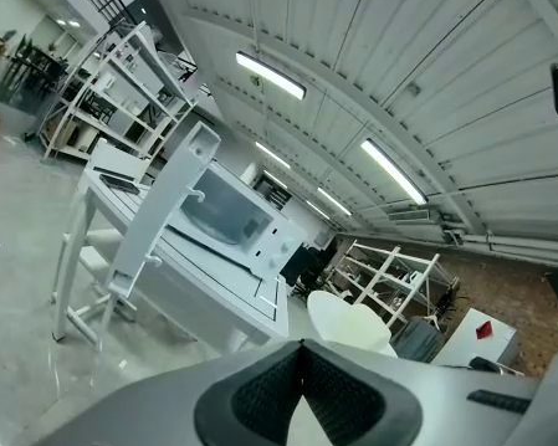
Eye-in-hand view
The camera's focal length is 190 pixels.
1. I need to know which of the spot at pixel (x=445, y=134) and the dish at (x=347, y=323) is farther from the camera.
The more distant is the spot at pixel (x=445, y=134).
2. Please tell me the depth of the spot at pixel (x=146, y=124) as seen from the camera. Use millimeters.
It's roughly 3209 millimeters from the lens.
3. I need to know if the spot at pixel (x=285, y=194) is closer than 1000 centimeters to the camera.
yes
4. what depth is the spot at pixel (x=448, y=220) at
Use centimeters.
250.9 centimeters.
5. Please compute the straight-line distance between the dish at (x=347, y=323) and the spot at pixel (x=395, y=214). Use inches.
Roughly 160.6 inches in a straight line.
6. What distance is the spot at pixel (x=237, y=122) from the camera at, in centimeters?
Somewhere near 470.5 centimeters.
